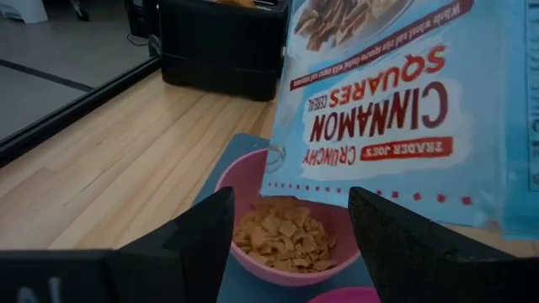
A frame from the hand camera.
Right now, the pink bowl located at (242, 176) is 18.8 centimeters from the gripper tips.
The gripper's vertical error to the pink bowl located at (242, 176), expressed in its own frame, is 6.7 centimeters down.
